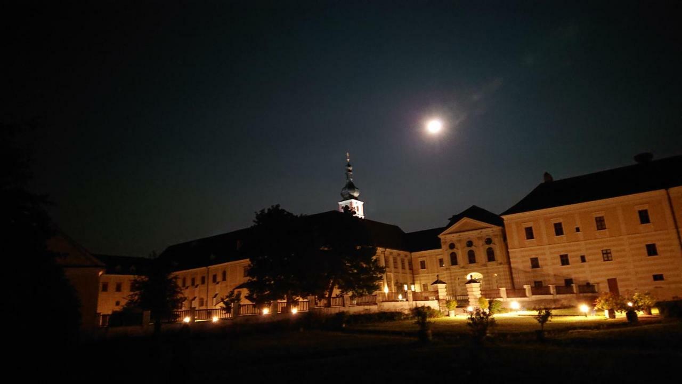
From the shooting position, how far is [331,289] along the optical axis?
31.4 metres

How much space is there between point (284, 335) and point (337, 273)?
935 cm

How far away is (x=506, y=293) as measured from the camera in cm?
3256

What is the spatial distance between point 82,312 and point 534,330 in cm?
2531

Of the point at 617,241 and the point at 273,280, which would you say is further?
the point at 617,241

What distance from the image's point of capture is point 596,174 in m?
40.1

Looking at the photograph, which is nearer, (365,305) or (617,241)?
(365,305)

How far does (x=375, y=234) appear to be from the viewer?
53438 millimetres

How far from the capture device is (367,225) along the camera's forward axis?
54719 mm

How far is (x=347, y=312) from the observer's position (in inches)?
1083

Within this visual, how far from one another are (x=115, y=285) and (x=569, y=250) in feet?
188

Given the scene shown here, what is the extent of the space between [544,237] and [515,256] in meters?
3.27

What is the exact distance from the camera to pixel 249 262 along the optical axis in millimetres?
50906

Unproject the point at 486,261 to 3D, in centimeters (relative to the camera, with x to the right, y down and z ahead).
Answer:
(1604, 765, 4559)

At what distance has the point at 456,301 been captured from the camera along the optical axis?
3497 cm

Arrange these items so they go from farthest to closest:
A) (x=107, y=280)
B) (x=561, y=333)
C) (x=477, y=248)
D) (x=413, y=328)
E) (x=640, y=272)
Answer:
(x=107, y=280), (x=477, y=248), (x=640, y=272), (x=413, y=328), (x=561, y=333)

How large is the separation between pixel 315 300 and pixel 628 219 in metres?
27.8

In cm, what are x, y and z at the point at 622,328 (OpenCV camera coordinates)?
(1135, 552, 1672)

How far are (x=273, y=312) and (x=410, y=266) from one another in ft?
105

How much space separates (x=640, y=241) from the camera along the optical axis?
3469 cm

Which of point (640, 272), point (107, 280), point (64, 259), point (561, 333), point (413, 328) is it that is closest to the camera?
point (561, 333)

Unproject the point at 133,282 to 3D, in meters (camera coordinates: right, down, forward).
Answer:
(-15.25, 6.68, 30.44)
